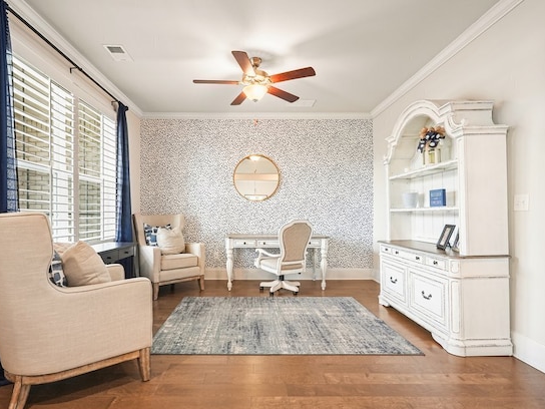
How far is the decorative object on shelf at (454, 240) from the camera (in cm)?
289.6
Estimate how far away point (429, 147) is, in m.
3.109
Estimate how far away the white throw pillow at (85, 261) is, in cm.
198.3
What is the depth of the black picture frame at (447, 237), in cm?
298.8
